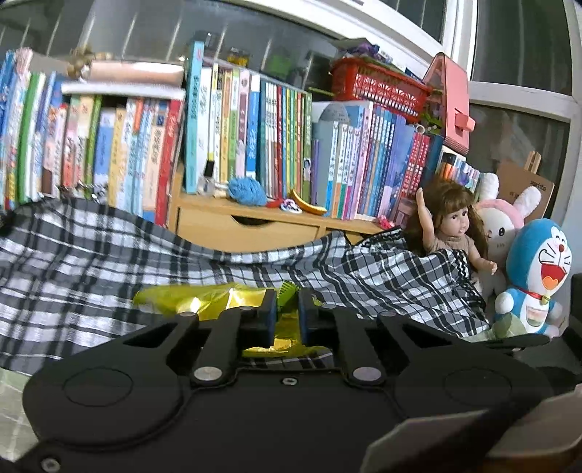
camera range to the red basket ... 47.7 centimeters
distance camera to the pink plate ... no pink plate in this image
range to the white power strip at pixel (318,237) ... not in frame
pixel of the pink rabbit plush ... (502,218)
